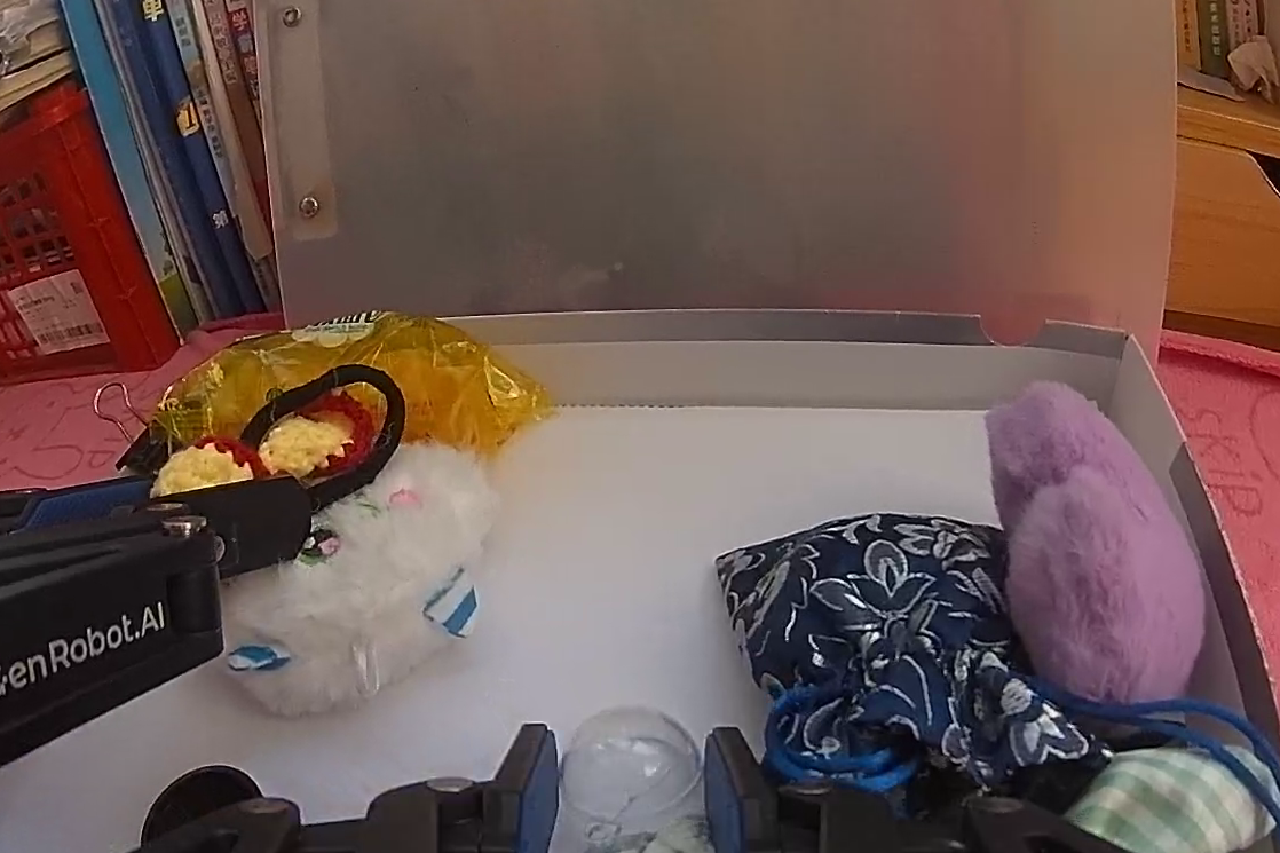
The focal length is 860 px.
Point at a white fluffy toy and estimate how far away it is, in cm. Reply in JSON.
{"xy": [380, 592], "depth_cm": 18.0}
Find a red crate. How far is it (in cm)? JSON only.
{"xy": [10, 255], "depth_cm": 31.9}
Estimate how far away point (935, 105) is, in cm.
22.6
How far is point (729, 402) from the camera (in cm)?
25.2
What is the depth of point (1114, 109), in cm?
20.3
